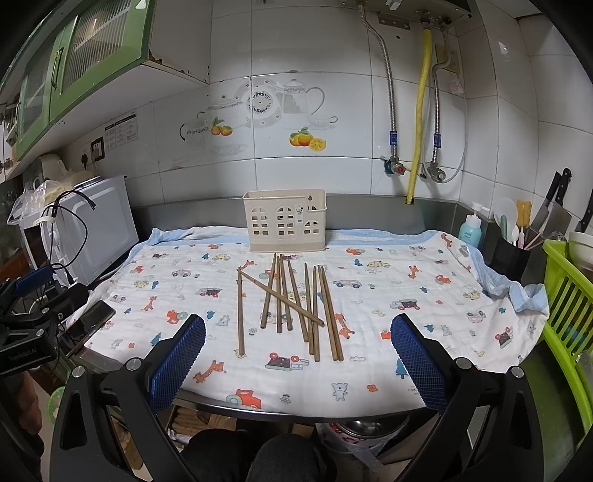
| depth of the printed cloth near (x=407, y=289) | 410 mm |
| width of the beige holder in scene | 187 mm |
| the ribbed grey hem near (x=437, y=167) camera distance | Ribbed grey hem not found |
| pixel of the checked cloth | Not visible |
